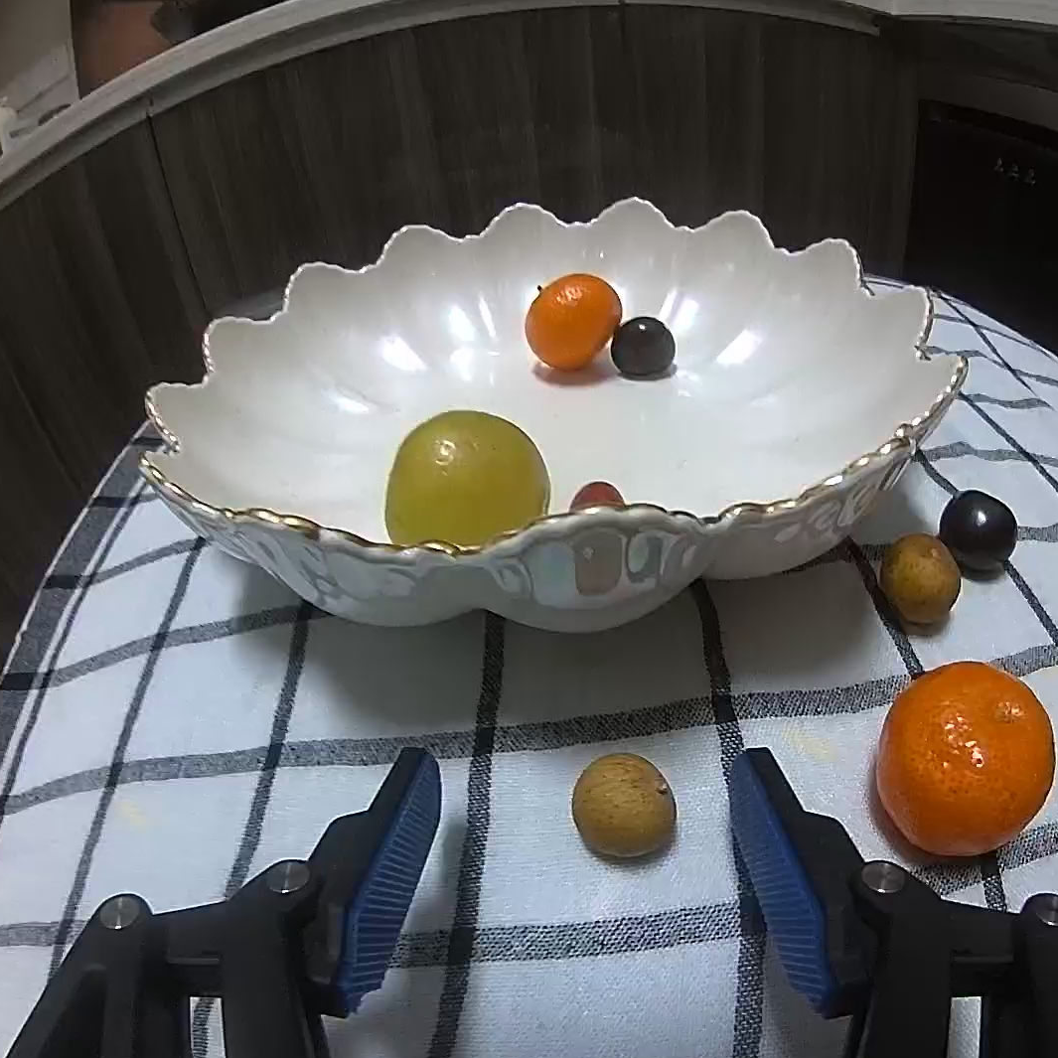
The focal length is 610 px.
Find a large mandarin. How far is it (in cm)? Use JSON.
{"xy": [967, 758], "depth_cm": 10.1}
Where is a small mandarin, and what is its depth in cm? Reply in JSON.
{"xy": [574, 321], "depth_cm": 23.7}
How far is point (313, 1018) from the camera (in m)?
0.054
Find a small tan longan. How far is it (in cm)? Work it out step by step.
Position in the image: (624, 805)
Edge pixels: (571, 808), (677, 808)
Size in pixels = 677 - 571 = 106 px
True size: about 2.2 cm
Depth = focal length * true size / size in pixels = 610 * 2.2 / 106 = 12.7 cm
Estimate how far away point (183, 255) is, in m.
0.578
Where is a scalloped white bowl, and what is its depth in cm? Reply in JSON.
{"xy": [433, 584], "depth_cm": 11.7}
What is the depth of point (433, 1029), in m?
0.102
